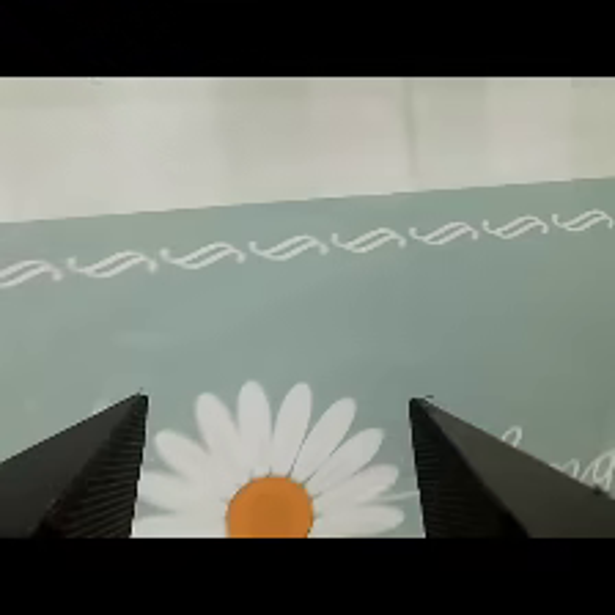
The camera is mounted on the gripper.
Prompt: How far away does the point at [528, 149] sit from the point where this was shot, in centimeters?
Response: About 29.2cm

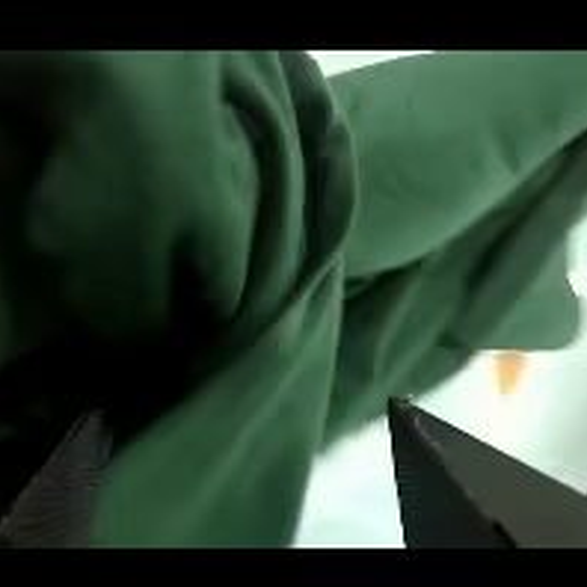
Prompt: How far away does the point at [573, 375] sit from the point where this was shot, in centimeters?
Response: About 47.6cm

